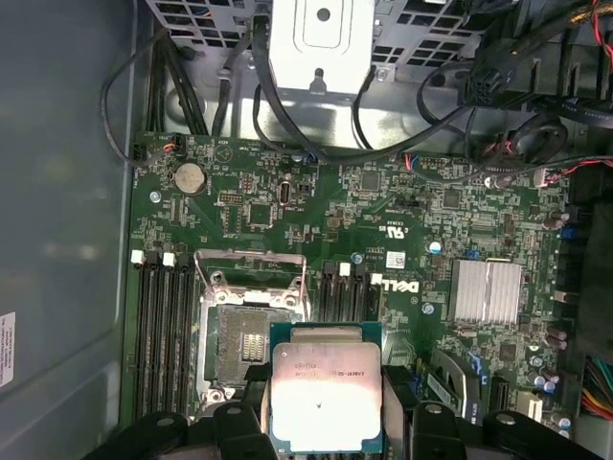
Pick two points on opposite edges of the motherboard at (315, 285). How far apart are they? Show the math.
Physical size: about 30.2 cm
Endpoints: (127, 278), (553, 295)
Apparent size = sqrt((553 - 127)^2 + (295 - 278)^2) = 426 px
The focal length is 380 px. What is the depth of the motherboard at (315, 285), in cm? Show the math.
Distance = focal length * physical size / apparent size = 380 * 30.2 / 426 = 26.9 cm
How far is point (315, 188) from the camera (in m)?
0.264
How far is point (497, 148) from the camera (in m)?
0.258
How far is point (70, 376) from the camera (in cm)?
20.8
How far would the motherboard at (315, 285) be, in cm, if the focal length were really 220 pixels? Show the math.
Distance = focal length * physical size / apparent size = 220 * 30.2 / 426 = 15.6 cm
